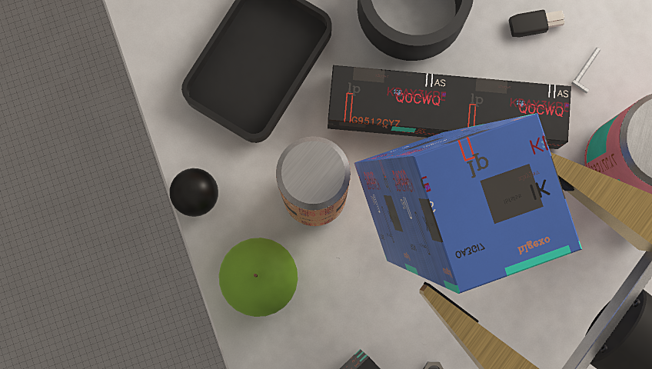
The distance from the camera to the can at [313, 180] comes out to 70.8 cm.
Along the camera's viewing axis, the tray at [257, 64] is 85.3 cm out.
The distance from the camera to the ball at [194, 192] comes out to 80.2 cm.
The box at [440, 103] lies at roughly 81.4 cm from the camera.
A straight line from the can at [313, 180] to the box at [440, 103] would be 16.0 cm long.
